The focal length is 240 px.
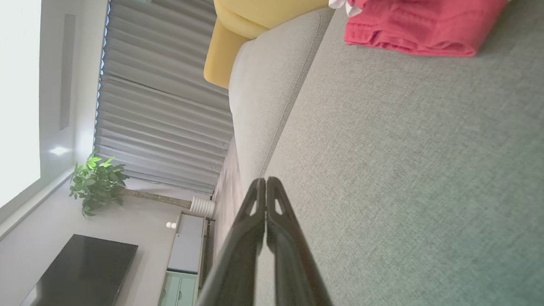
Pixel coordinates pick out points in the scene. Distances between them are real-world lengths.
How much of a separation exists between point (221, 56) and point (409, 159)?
107.54 inches

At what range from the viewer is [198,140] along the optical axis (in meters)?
3.754

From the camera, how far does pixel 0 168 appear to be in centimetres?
195.6

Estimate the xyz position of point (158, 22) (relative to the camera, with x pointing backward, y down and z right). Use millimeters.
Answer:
(-3072, -1702, -1482)

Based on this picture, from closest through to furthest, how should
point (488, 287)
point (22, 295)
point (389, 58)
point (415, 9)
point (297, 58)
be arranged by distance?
point (488, 287)
point (415, 9)
point (389, 58)
point (297, 58)
point (22, 295)

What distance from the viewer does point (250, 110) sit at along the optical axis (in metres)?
0.793

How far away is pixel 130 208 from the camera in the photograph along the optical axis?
3.182 m

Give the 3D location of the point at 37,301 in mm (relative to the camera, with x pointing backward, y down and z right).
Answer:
(-1768, 1263, -2004)

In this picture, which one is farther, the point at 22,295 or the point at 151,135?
the point at 151,135

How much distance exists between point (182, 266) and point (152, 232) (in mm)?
919

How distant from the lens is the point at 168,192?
144.20 inches

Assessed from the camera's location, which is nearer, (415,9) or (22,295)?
(415,9)

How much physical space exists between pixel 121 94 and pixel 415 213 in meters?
3.976

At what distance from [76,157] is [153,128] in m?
1.258

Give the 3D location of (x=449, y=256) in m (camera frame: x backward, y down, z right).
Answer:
(-0.120, 0.054, 0.093)

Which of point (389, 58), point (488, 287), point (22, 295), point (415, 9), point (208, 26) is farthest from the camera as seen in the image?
point (208, 26)

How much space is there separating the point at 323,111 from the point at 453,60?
0.145m

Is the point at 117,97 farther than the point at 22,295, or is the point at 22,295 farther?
the point at 117,97

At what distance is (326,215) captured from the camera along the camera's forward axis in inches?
8.50

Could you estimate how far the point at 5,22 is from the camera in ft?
5.675

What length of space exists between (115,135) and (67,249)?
1.803 meters

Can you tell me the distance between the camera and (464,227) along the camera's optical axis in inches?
4.67

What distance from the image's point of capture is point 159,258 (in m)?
2.677
